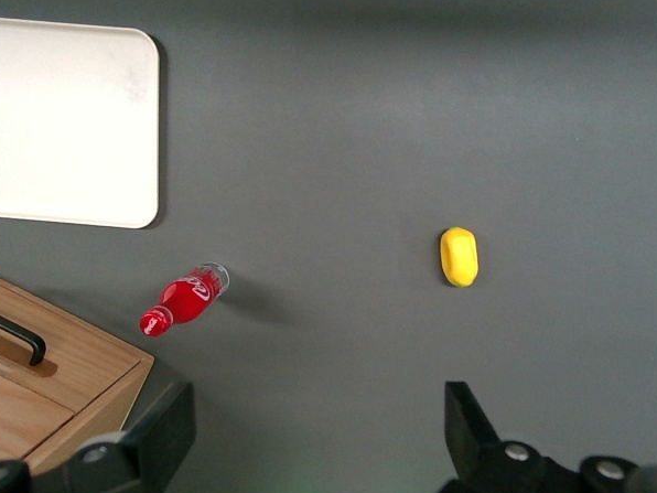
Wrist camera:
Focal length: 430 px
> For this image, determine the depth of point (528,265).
601 millimeters or so.
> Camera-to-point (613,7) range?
Close to 544 millimeters.
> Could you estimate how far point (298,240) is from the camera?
609 millimeters or so.
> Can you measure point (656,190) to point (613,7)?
I'd say 255 millimeters.
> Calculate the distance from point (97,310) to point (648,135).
Around 827 millimeters.
